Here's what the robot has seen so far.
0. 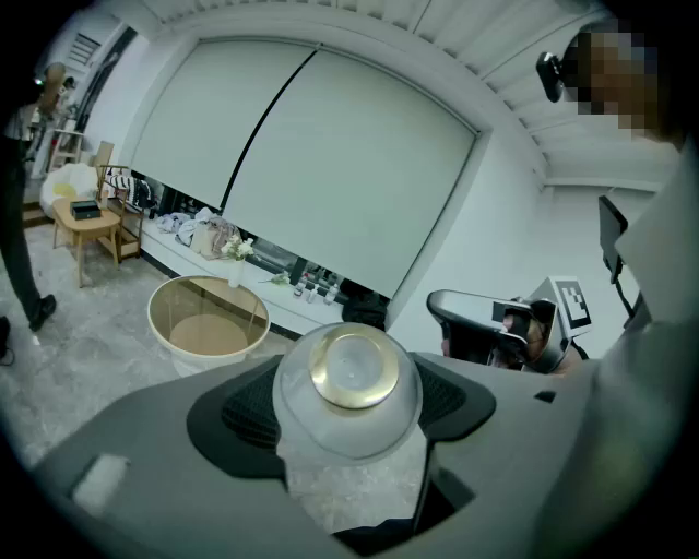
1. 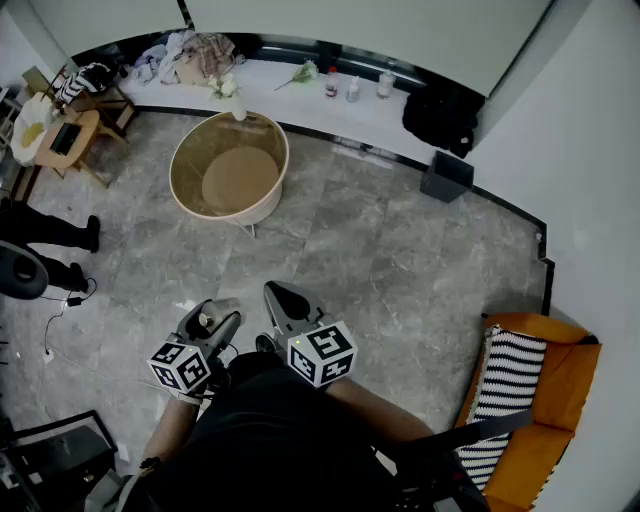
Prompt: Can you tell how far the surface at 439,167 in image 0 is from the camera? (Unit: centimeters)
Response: 123.6

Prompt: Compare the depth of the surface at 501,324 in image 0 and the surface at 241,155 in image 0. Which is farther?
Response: surface at 241,155 in image 0

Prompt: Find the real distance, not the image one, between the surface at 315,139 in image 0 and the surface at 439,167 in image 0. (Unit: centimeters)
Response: 110.3

